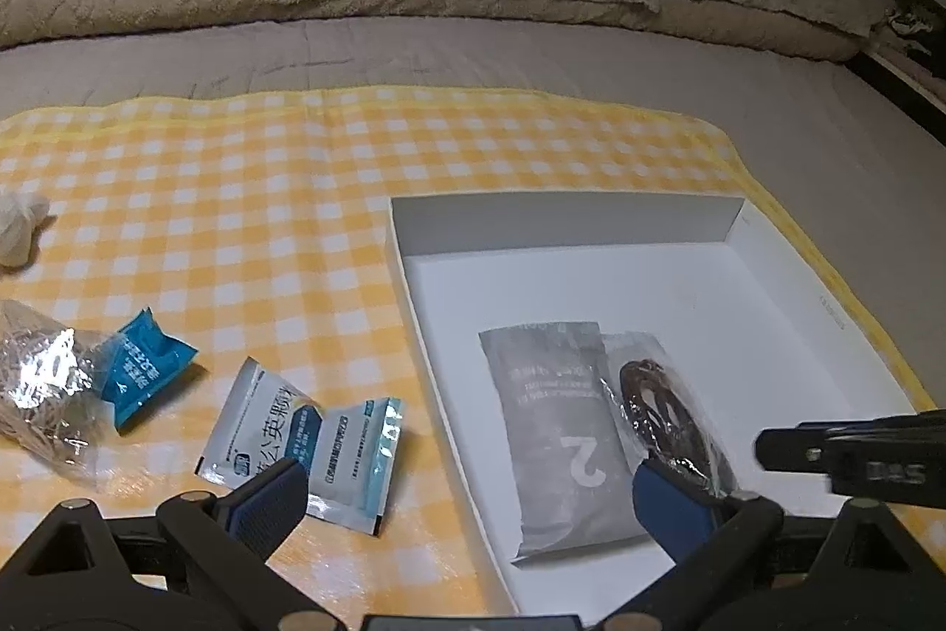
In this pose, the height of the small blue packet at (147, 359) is 0.02 m.
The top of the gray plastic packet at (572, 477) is 0.03 m above the bed.
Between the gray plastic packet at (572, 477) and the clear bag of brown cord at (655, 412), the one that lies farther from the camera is the clear bag of brown cord.
